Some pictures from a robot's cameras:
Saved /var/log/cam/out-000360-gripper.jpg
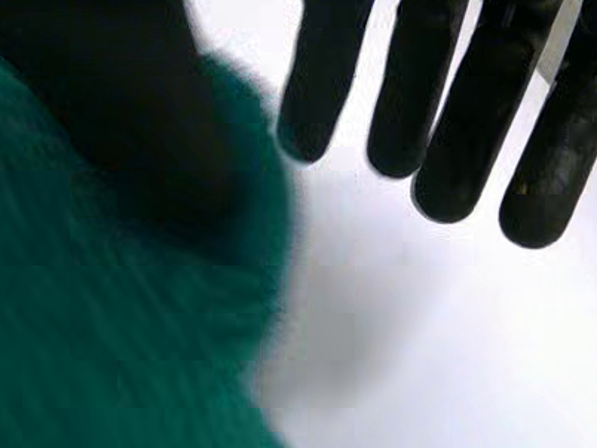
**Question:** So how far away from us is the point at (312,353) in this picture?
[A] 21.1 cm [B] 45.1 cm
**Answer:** A

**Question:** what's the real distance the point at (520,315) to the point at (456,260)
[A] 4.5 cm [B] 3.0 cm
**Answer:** A

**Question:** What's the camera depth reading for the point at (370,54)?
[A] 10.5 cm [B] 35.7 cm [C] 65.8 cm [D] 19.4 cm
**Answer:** B

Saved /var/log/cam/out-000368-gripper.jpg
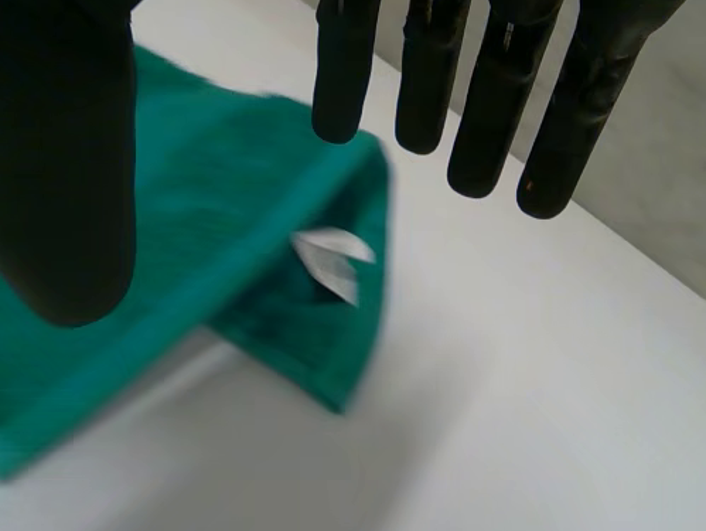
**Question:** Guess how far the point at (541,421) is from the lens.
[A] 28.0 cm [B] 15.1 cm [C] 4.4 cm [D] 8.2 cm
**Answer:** A

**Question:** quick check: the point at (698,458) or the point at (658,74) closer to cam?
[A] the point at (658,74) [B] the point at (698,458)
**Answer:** B

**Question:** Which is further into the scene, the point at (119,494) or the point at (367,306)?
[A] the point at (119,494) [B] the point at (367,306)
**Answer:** B

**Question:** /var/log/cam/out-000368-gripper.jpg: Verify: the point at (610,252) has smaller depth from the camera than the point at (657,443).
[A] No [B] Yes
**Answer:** A

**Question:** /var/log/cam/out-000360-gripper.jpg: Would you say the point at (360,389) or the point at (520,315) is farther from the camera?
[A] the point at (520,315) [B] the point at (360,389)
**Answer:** A

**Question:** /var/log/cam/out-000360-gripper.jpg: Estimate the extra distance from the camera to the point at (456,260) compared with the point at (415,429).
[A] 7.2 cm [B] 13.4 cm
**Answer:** A

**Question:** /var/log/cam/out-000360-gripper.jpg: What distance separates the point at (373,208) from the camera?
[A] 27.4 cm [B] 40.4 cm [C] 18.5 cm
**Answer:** A

